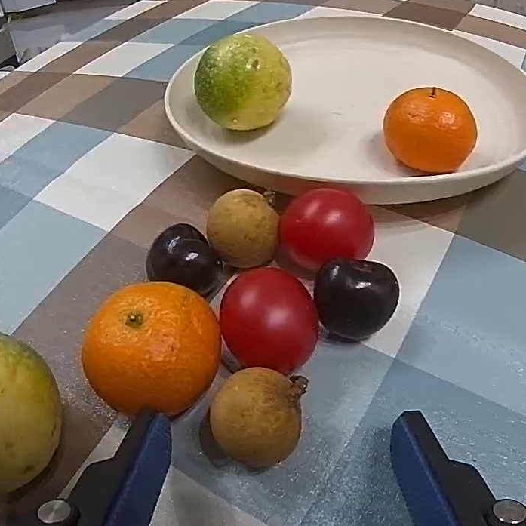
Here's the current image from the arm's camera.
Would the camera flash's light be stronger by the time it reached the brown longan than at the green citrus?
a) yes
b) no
a)
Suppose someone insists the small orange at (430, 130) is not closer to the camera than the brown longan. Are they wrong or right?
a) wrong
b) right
b)
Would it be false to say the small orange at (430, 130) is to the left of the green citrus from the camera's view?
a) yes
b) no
a)
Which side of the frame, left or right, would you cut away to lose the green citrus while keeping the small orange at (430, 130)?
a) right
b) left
b)
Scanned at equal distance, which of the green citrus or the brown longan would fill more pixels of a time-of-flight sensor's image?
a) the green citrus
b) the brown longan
a)
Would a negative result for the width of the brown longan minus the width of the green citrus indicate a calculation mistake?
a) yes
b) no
b)
